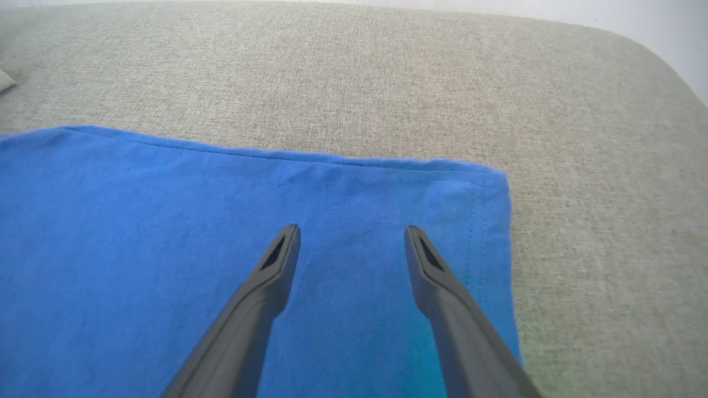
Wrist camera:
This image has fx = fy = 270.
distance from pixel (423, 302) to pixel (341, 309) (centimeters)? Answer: ~3.5 cm
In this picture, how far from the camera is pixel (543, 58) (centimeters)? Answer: ~20.6 cm
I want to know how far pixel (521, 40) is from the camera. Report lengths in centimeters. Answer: ~22.0 cm
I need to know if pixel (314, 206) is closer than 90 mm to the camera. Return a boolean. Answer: False
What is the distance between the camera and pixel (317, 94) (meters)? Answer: ~0.168 m
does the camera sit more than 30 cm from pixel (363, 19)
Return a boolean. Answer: False
